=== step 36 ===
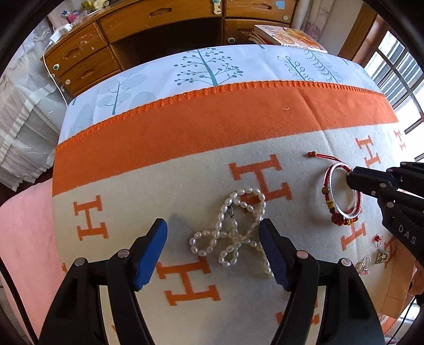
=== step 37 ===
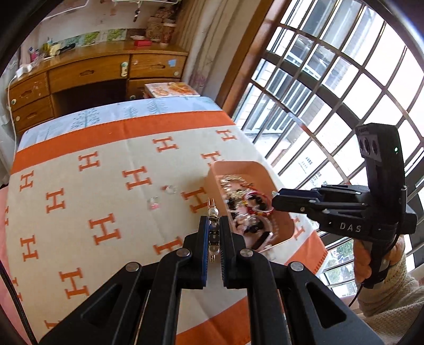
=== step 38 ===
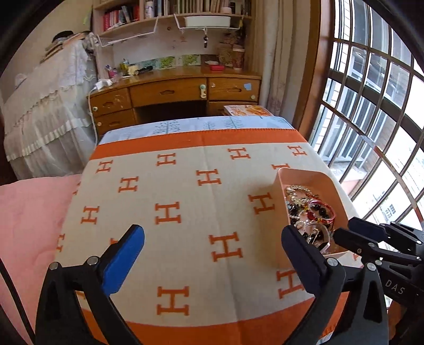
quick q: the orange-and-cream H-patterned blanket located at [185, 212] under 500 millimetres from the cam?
yep
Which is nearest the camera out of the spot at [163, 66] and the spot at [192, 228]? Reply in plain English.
The spot at [192, 228] is the nearer one.
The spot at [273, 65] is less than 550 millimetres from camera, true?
nope
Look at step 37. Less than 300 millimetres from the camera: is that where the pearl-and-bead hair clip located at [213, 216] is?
yep
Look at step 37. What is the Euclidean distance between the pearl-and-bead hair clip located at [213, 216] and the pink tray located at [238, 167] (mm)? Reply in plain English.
Straight line: 223 millimetres.
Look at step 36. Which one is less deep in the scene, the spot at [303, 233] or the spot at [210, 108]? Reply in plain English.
The spot at [303, 233] is in front.
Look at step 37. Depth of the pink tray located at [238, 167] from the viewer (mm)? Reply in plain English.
About 338 millimetres.
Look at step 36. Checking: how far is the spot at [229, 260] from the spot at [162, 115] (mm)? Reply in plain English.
Straight line: 150 millimetres.
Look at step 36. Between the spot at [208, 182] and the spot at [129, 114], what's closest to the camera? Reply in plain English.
The spot at [208, 182], I think.
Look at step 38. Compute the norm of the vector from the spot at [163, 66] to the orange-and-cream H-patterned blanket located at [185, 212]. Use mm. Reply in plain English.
My estimate is 1426 millimetres.
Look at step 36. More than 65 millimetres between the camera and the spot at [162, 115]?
yep
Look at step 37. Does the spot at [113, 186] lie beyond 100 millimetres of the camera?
yep
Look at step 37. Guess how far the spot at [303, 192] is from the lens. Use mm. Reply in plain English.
Depth: 177 millimetres.
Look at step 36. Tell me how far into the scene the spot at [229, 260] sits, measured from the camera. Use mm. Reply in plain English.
Somewhere near 120 millimetres.
